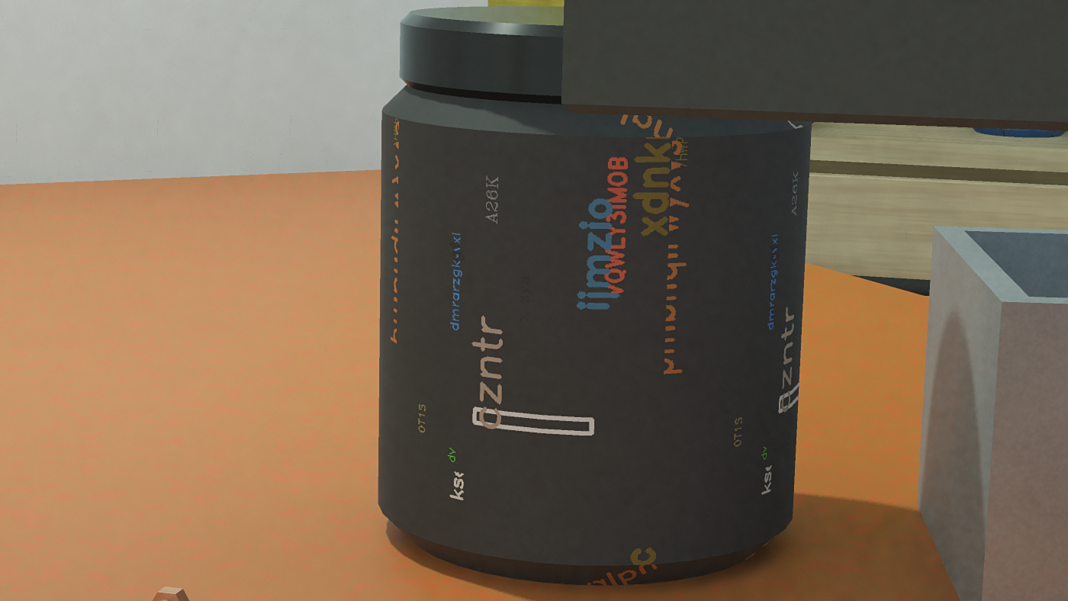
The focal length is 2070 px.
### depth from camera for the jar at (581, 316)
The depth of the jar at (581, 316) is 39.2 cm.

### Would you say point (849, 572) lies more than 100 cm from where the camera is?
No

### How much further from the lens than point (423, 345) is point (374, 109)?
Relative to the camera, point (374, 109) is deeper than point (423, 345) by 62.1 cm.

